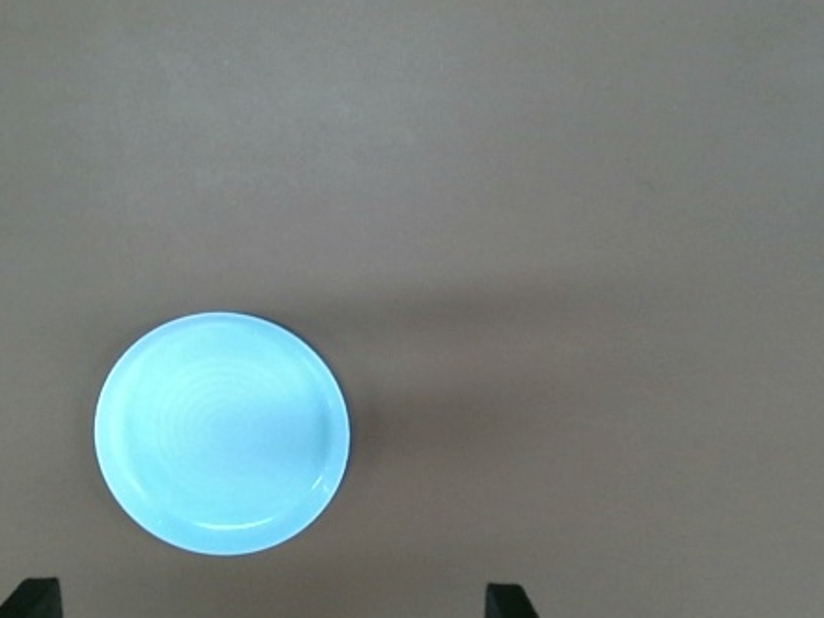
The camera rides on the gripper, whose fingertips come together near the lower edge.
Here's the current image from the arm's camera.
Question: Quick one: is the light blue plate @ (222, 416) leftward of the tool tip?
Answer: Yes

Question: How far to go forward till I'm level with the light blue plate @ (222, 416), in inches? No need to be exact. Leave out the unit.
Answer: 14

